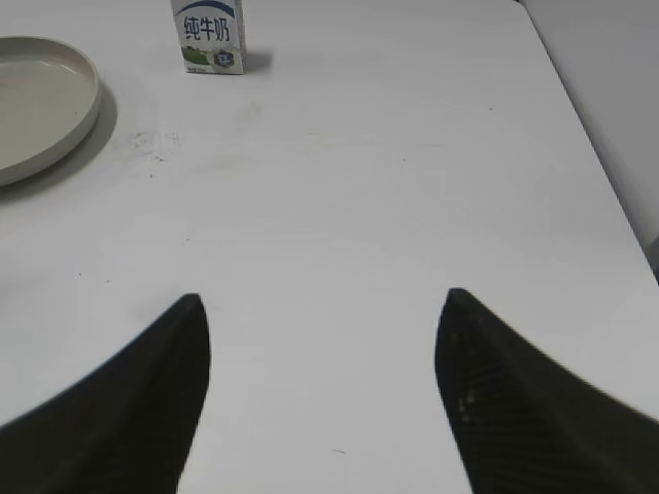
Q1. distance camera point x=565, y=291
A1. 14.6 in

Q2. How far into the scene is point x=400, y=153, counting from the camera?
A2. 18.4 in

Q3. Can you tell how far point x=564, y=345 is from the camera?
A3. 13.6 in

